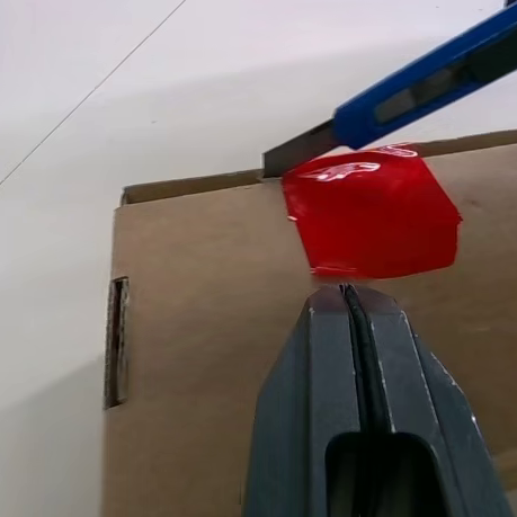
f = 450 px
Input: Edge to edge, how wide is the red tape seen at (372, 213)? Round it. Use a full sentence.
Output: In reality, the red tape seen at (372, 213) is 5 centimetres wide.
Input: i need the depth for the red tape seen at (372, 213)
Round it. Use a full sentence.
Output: The camera depth at the red tape seen at (372, 213) is 13 centimetres.
